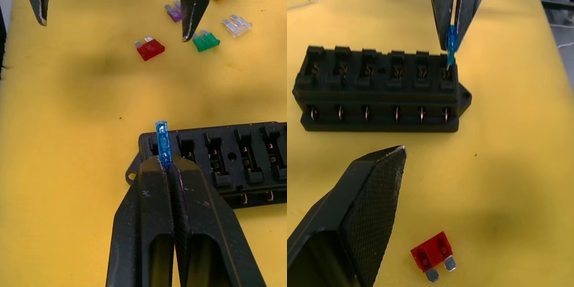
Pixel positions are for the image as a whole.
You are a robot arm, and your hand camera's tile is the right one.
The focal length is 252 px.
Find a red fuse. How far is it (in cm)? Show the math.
Location: (433, 257)
Endpoints: (419, 267), (451, 248)
Apparent size = sqrt((451 - 419)^2 + (267 - 248)^2) = 37 px
Actual size: about 1.7 cm
Depth = focal length * actual size / apparent size = 252 * 1.7 / 37 = 11.6 cm
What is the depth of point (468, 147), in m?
0.161
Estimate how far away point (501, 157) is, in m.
0.159
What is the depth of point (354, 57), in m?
0.152
